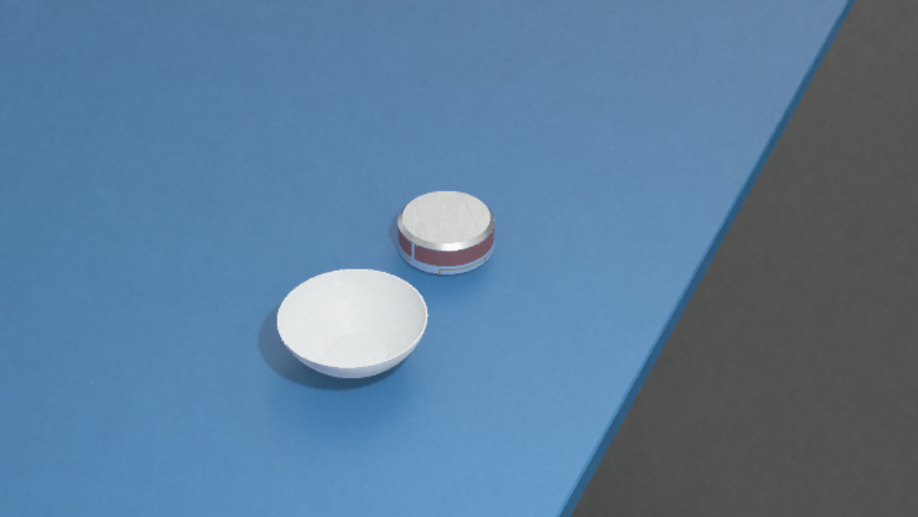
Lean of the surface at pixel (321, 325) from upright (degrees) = 48°
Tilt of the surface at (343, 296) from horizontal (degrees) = 51°
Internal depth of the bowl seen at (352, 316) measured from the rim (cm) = 4.0 cm
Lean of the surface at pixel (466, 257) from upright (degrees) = 0°
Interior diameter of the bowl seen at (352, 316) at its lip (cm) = 11.6 cm
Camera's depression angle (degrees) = 38°
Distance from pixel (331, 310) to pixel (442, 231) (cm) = 12.4 cm
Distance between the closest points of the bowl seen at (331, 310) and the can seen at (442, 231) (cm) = 5.8 cm
